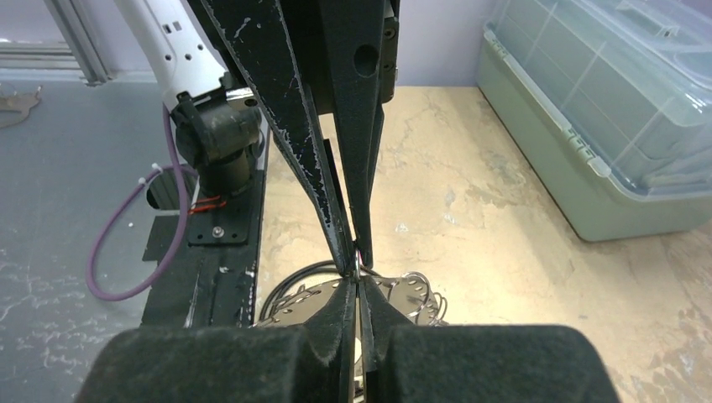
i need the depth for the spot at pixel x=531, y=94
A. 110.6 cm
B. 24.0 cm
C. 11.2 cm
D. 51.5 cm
D. 51.5 cm
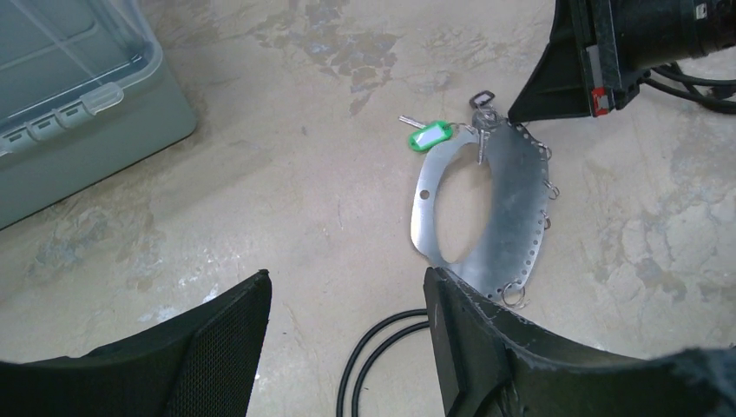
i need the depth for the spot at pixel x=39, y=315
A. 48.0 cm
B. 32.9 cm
B. 32.9 cm
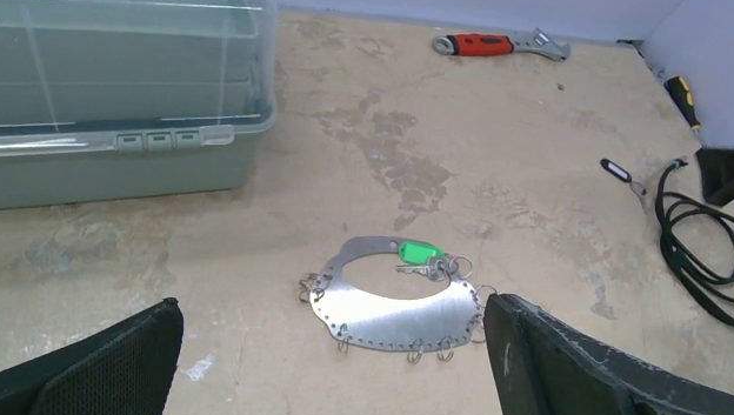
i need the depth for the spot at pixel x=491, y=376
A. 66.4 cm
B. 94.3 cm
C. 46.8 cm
C. 46.8 cm
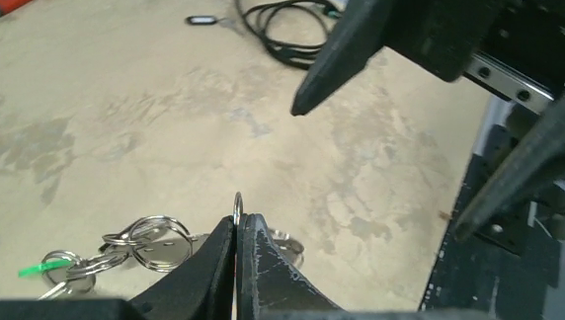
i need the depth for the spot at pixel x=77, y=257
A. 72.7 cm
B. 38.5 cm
B. 38.5 cm
